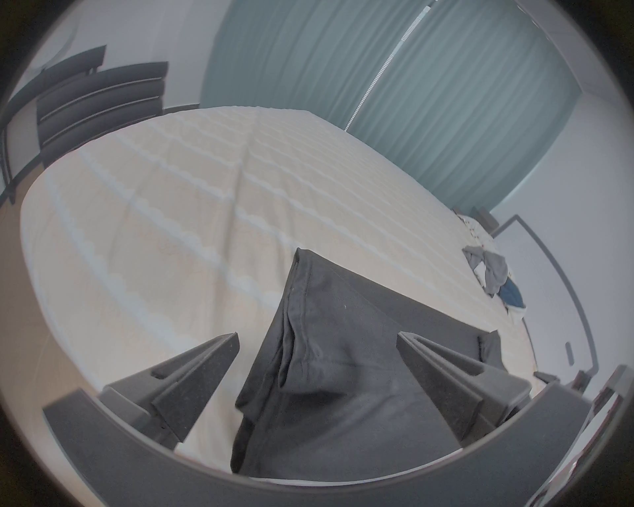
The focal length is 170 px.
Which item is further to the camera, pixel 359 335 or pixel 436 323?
pixel 436 323

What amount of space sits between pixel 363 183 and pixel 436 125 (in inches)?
51.69

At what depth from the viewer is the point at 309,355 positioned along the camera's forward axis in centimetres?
11.9

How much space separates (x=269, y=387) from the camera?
97mm

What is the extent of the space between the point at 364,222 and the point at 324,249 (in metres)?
0.132

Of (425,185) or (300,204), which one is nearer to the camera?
(300,204)

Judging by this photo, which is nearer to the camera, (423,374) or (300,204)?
(423,374)

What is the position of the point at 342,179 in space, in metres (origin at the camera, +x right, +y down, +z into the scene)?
(0.067, -0.185, 0.401)

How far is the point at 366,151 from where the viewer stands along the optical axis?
87.4cm

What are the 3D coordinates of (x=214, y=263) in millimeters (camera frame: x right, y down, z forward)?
(-93, 9, 144)

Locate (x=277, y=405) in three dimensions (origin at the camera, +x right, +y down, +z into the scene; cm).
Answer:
(-2.6, 10.2, 9.0)

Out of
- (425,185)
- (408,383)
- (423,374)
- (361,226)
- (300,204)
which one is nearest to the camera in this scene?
(423,374)

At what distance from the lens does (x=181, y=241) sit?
138 millimetres

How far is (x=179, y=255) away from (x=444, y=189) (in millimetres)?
1912

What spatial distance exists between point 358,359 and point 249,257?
14.2 centimetres

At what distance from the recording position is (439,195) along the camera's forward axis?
1390 millimetres

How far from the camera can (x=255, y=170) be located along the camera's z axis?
0.263m

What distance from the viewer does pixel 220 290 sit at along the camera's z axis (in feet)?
0.437

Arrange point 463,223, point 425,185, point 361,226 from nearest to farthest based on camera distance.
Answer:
point 361,226 → point 463,223 → point 425,185

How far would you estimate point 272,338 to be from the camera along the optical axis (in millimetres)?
126

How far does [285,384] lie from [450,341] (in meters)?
0.278

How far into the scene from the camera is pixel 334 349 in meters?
0.132

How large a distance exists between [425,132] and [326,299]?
5.406ft
